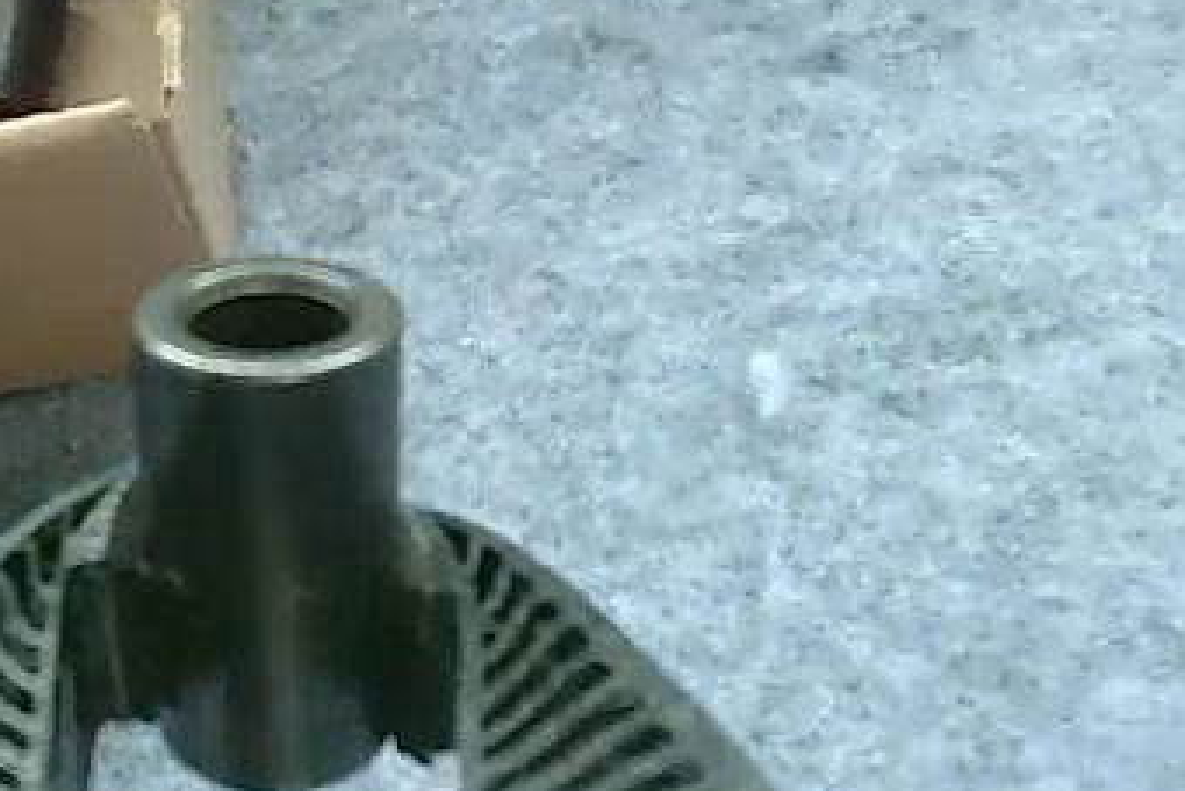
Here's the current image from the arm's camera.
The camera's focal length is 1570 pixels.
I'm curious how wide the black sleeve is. 2cm
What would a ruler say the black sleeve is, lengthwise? 4cm
